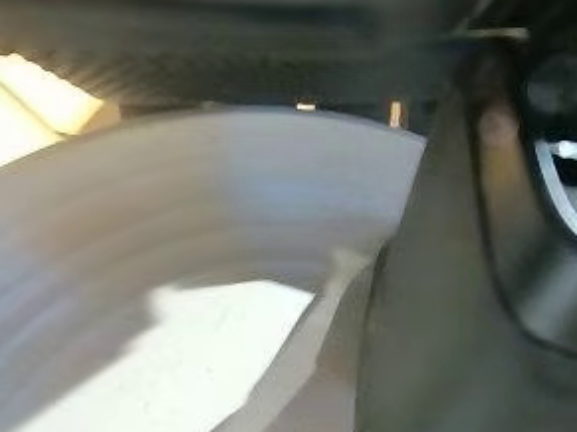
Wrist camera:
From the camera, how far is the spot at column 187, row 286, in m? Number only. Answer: 0.107
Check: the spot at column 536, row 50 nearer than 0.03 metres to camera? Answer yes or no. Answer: no
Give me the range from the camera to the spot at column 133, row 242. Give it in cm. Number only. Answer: 10.0
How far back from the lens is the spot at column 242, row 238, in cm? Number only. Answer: 10.7
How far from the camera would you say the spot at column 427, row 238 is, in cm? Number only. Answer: 6.2
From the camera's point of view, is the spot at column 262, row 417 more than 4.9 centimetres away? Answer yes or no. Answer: yes
